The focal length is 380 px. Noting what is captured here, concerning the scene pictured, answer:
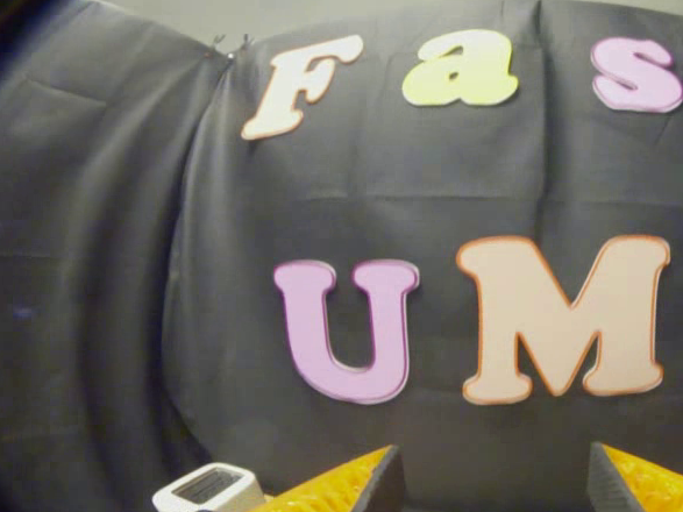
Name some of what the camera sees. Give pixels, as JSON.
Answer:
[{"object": "white appliance", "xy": [208, 490]}]

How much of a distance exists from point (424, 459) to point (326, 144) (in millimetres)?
765

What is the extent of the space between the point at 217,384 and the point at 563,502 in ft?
2.742

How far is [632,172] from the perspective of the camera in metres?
0.519

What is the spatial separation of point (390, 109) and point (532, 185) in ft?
1.193

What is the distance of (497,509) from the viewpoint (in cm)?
54.9

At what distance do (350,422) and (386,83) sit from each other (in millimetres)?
827

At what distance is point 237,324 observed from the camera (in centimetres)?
85.7

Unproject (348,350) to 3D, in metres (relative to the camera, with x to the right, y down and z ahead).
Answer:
(0.007, 0.204, 0.717)

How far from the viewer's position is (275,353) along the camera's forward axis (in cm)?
80.1

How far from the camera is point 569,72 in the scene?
1.977 ft

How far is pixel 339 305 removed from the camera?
73.5 centimetres

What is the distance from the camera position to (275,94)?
3.117ft

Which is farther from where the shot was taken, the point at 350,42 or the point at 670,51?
the point at 350,42

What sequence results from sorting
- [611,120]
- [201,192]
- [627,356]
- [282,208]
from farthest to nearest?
[201,192]
[282,208]
[611,120]
[627,356]

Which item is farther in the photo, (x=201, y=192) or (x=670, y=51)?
(x=201, y=192)

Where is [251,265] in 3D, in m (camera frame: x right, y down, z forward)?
(-0.207, 0.020, 0.855)

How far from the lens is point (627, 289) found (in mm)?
487
